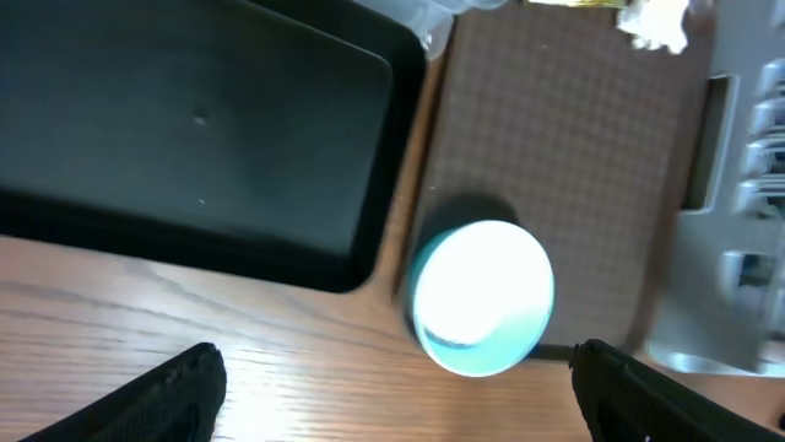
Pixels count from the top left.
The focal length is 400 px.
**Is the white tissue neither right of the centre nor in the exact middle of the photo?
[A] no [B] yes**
[A]

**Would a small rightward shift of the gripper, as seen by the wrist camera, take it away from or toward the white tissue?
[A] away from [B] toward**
[B]

